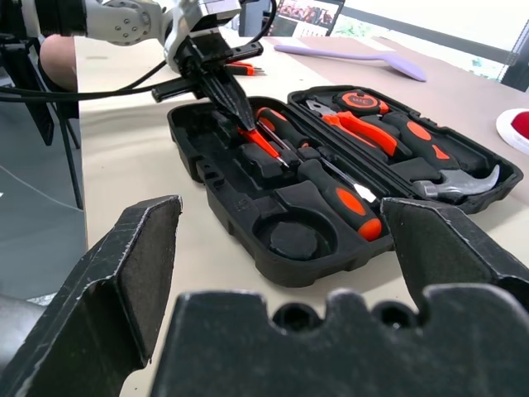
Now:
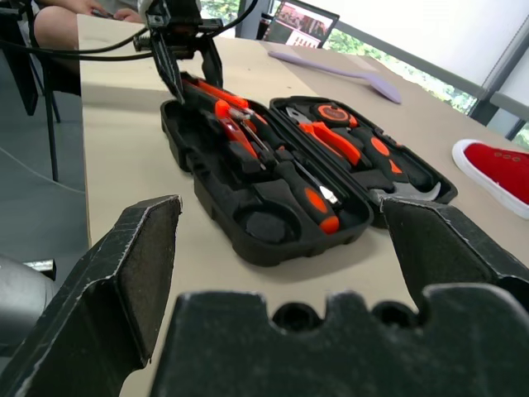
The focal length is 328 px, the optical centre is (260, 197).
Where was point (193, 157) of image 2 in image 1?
[203, 165]
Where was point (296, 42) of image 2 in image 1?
[302, 34]
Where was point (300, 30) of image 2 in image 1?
[305, 21]
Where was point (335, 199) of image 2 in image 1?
[373, 198]
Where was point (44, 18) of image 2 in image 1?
[48, 47]
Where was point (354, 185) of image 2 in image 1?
[394, 179]
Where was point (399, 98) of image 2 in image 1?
[423, 76]
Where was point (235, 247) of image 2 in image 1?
[262, 268]
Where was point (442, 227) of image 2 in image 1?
on the gripper
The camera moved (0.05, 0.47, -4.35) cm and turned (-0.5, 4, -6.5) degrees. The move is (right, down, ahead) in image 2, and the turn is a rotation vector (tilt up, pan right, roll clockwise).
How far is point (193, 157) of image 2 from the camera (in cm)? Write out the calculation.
In image 1: (203, 165)
Lens distortion: small
Without the rotation = (203, 165) rotated by (0.5, -4, 6.5) degrees = (183, 154)
Disparity in x = 183 - 193 = -10 px
Pixels from centre = 183 - 260 = -77 px
Depth = (focal length · move right - pixels from centre · move ahead) / disparity = (328 · 0.05 - (-77) · (-4.35)) / (-10) = (16.4 - 334.95) / (-10) = -318.55 / (-10) = 31.9 cm
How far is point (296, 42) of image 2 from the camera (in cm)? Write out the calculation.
In image 1: (302, 34)
Lens distortion: small
Without the rotation = (302, 34) rotated by (0.5, -4, 6.5) degrees = (297, 36)
Disparity in y = 36 - 42 = -6 px, too small to triangulate
Estimated depth ≈ 110.6 cm
